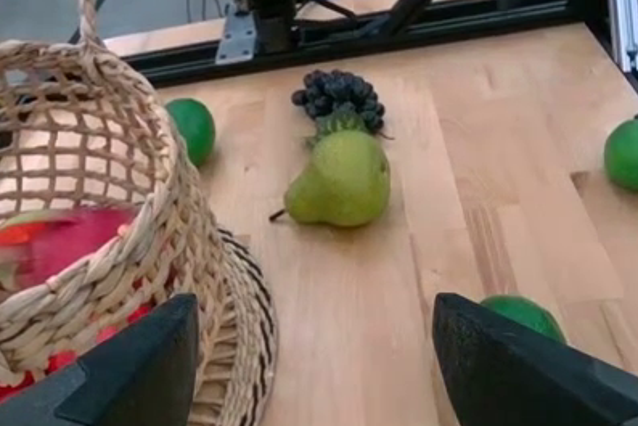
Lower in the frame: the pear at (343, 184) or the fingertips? the fingertips
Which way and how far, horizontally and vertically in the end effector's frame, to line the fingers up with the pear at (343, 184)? right: 0.049 m, then down: 0.054 m
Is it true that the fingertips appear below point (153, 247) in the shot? yes
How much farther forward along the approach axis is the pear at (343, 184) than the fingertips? 0.308 m
